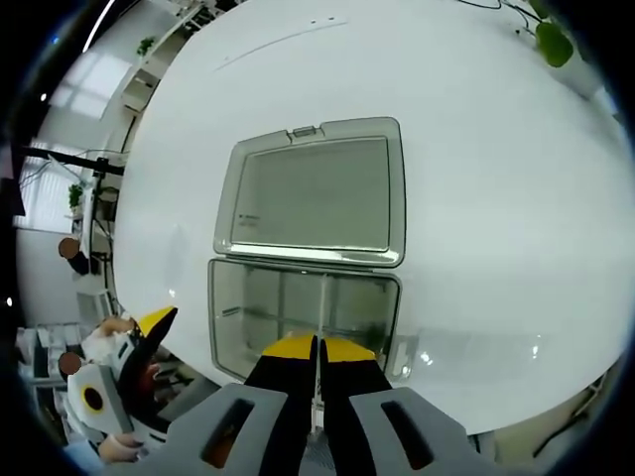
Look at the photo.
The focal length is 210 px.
Query: Given the point at x=447, y=170 and the point at x=317, y=95, return the one farther from the camera.
Result: The point at x=317, y=95.
Query: Depth reading at the point at x=273, y=260?
Result: 0.164 m.
Query: What's the distance from my viewpoint to the point at x=369, y=276?
Result: 0.169 m.
Query: From the camera, how far is the point at x=424, y=177?
Result: 0.157 m.
Query: Say the depth of the point at x=326, y=244.
Result: 0.155 m.
Query: What's the depth of the point at x=337, y=221 in this frame?
Result: 0.156 m.
